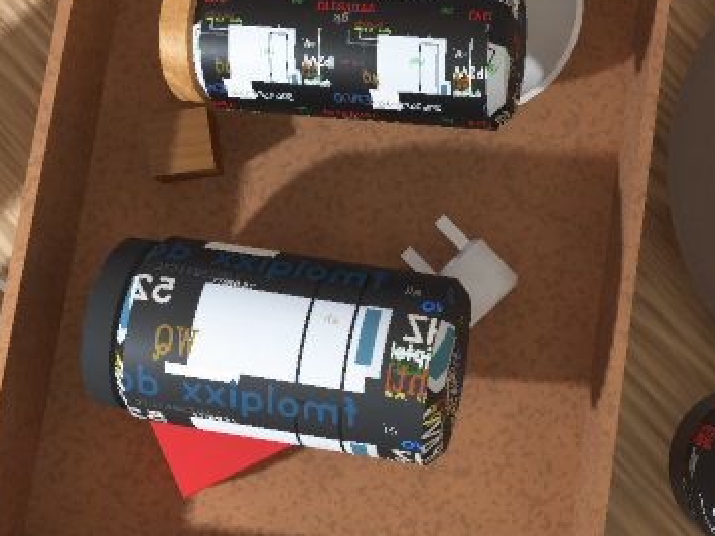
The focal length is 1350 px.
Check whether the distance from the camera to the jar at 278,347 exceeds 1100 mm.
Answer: No
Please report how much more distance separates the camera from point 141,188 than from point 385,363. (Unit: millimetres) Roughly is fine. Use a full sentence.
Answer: The depth of point 141,188 exceeds that of point 385,363 by 123 mm.
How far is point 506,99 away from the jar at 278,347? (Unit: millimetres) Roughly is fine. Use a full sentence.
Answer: distance from point 506,99 to the jar at 278,347 is roughly 136 mm
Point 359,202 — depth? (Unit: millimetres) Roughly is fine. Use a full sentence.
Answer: The camera depth at point 359,202 is 651 mm.
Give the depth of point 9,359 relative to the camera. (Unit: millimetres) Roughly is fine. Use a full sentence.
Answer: Seen from the camera, point 9,359 lies at a depth of 588 mm.
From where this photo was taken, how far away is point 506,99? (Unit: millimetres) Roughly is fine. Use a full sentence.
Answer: In this image, the depth of point 506,99 is roughly 554 mm.
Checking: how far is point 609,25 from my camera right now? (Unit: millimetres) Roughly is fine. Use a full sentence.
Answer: The distance between the camera and point 609,25 comes out to 648 mm.
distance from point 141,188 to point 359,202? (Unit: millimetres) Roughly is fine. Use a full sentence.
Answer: Taking depth into account, point 141,188 and point 359,202 are 103 mm apart.
